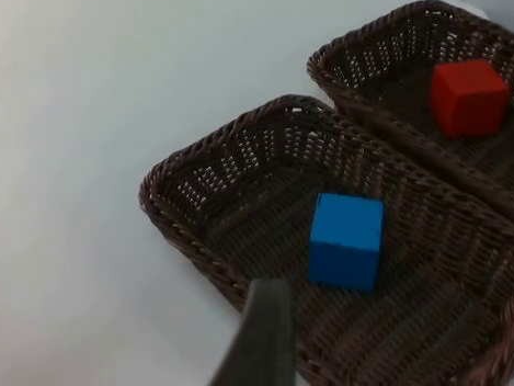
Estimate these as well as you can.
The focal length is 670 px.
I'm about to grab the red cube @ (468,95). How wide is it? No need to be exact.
7 centimetres
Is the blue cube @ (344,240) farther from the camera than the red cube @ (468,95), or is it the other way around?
The red cube
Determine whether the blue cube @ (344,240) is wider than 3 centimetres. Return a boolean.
True
